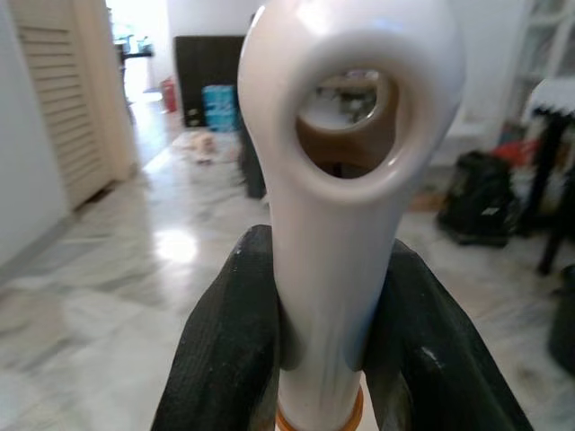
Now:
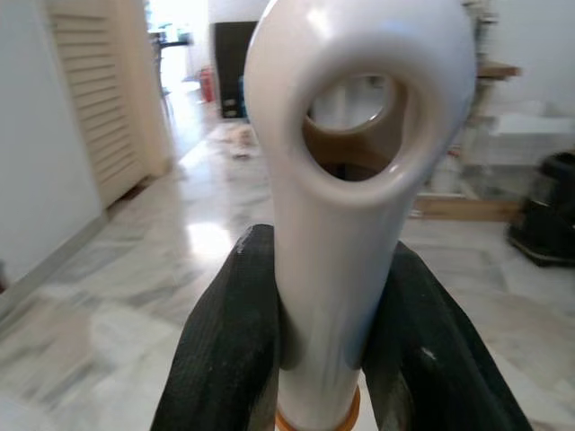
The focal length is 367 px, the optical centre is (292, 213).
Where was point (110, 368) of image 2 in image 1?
[85, 341]
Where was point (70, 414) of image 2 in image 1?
[50, 379]
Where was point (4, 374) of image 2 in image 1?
out of view
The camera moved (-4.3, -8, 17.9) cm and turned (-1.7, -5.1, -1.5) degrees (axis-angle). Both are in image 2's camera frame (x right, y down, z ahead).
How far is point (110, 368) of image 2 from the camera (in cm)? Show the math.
In image 1: (85, 341)
Lens distortion: small
Corrected for the turn = (85, 341) rotated by (1.7, 5.1, 1.5) degrees = (125, 319)
Shift in y = 319 - 368 = -49 px
Pixels from centre = 319 - 213 = 106 px
Depth = (focal length × move down - pixels from centre × move ahead) / shift = (367 × (-8) - 106 × 17.9) / (-49) = (-2936 - 1897.4) / (-49) = -4833.4 / (-49) = 98.6 cm
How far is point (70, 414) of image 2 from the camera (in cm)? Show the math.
In image 1: (50, 379)
Lens distortion: small
Corrected for the turn = (50, 379) rotated by (1.7, 5.1, 1.5) degrees = (93, 352)
Shift in y = 352 - 414 = -62 px
Pixels from centre = 352 - 213 = 139 px
Depth = (focal length × move down - pixels from centre × move ahead) / shift = (367 × (-8) - 139 × 17.9) / (-62) = (-2936 - 2488.1) / (-62) = -5424.1 / (-62) = 87.5 cm
